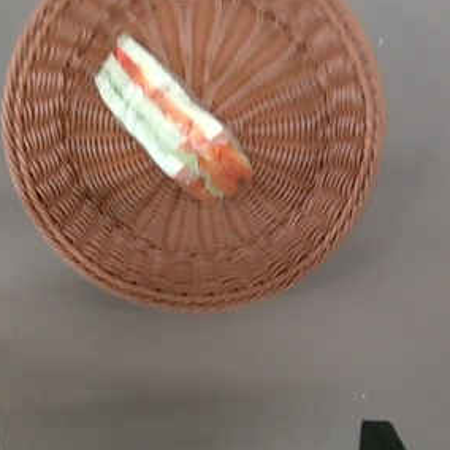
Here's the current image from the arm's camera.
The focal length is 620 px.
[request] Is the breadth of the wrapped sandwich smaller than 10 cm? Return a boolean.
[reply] true
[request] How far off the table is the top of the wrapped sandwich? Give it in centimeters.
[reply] Its top is 12.2 cm up.
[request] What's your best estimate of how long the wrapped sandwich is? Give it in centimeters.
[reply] Somewhere around 14.3 cm.
